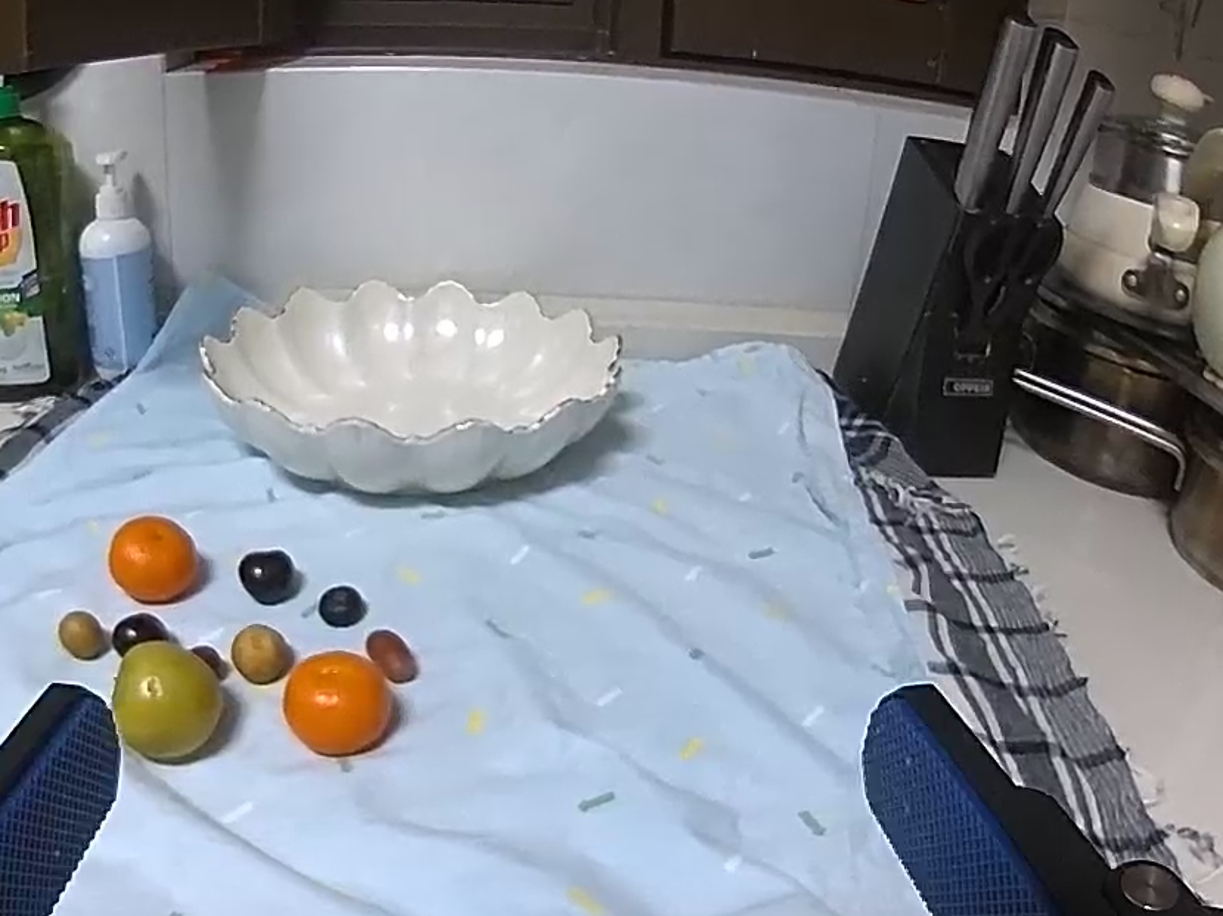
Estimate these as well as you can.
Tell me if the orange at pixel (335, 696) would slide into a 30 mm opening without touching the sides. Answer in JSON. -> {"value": false}
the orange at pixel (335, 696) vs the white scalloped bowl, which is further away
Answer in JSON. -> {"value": "white scalloped bowl"}
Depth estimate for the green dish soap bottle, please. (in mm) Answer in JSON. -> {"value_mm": 616}
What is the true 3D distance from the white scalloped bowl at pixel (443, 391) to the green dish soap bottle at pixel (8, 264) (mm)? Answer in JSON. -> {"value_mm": 352}
